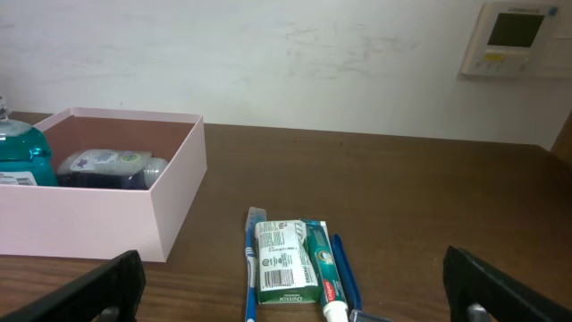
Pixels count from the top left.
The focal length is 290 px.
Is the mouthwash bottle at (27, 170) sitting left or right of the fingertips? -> Left.
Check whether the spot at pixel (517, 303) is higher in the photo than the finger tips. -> No.
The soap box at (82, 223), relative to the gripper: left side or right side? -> Left.
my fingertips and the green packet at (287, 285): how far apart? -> Roughly 173 mm.
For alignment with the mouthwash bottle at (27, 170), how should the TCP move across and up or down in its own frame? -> Left by 233 mm; down by 45 mm.
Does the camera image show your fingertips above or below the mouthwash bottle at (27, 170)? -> Below.
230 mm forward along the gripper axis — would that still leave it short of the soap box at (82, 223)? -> No.
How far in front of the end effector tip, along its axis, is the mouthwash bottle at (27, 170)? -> Roughly 159 mm.
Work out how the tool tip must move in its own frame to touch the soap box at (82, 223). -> Left by 181 mm; down by 87 mm; forward by 137 mm.
